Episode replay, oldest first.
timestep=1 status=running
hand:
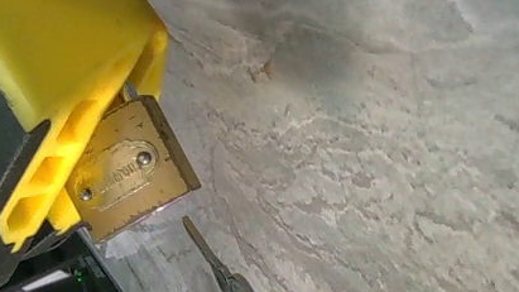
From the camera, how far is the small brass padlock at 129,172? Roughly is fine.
12 centimetres
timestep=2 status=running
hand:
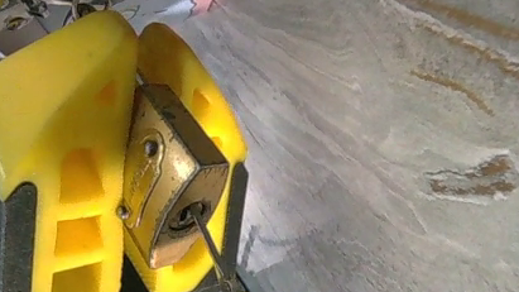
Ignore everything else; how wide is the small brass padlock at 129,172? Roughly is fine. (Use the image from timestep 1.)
3 centimetres
